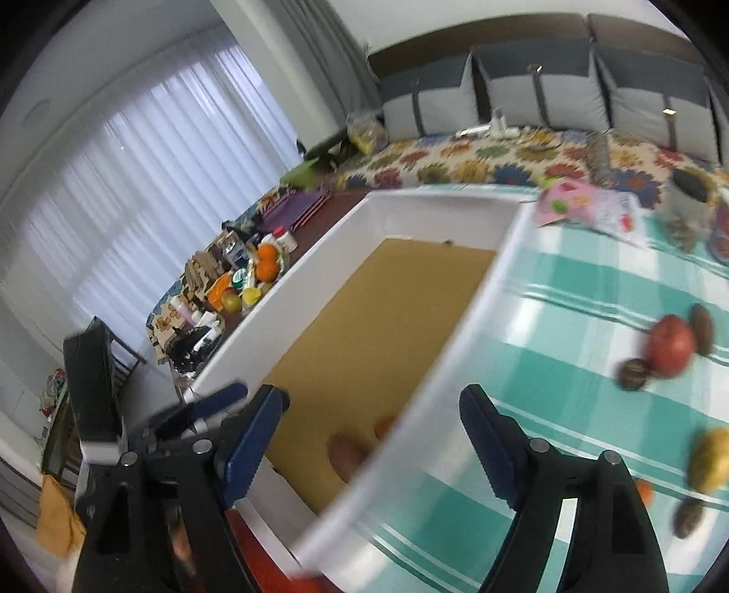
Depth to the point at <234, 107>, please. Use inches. Somewhere near 80 in.
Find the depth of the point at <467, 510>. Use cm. Estimated at 21 cm.
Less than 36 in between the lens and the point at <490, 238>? yes
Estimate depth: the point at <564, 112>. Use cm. Approximately 68 cm.
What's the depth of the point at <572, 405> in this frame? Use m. Approximately 0.22 m.
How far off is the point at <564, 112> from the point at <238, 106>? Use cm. Around 284 cm, point to point.
